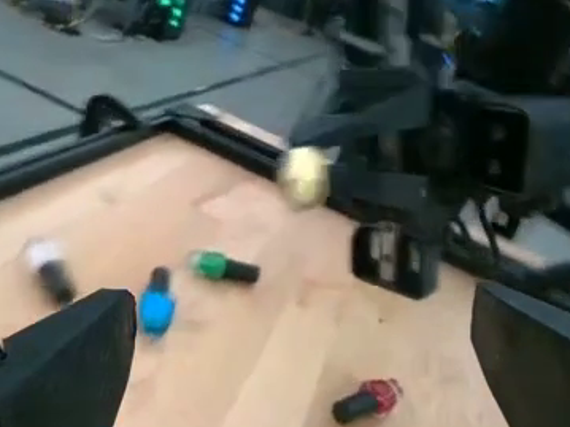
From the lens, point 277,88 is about 445 cm away.
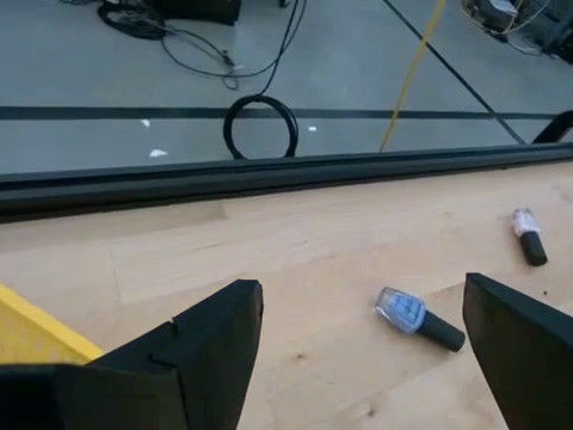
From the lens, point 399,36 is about 291 cm away.
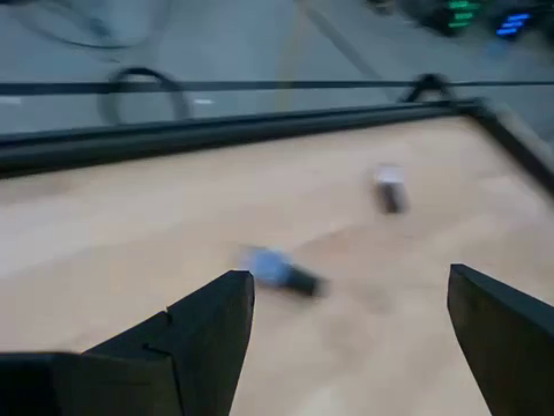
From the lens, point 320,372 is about 24 cm away.
